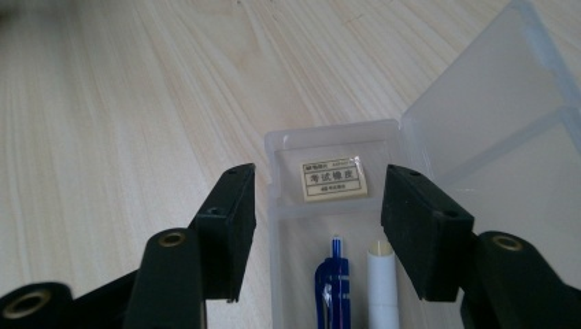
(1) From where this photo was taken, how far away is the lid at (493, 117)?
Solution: The range from the camera to the lid at (493, 117) is 10.0 centimetres.
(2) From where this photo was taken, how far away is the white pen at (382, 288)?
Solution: The range from the camera to the white pen at (382, 288) is 13.1 centimetres.
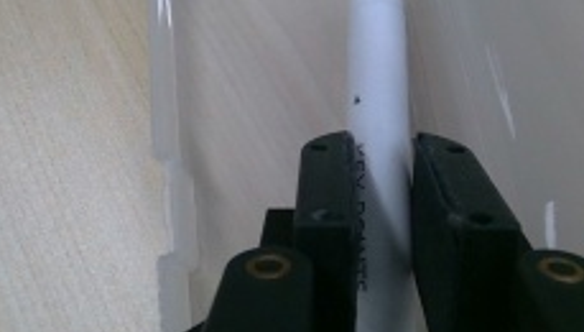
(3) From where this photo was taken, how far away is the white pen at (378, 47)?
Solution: The range from the camera to the white pen at (378, 47) is 10.2 centimetres.
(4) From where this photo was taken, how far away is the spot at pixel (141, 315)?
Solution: The range from the camera to the spot at pixel (141, 315) is 13.2 centimetres.
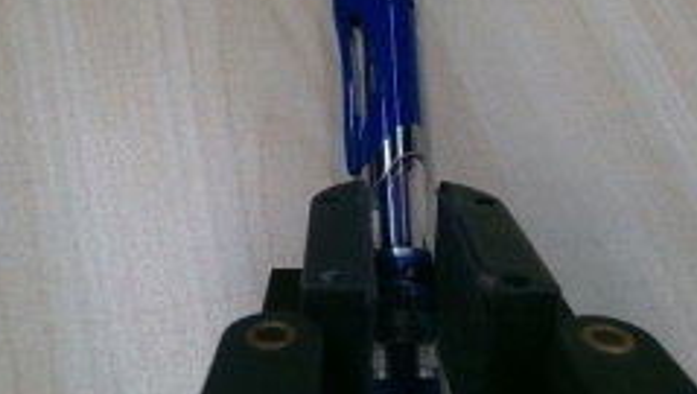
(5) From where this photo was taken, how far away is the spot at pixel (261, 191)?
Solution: The range from the camera to the spot at pixel (261, 191) is 11.8 centimetres.
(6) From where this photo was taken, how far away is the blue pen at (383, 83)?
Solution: The range from the camera to the blue pen at (383, 83) is 9.9 centimetres.
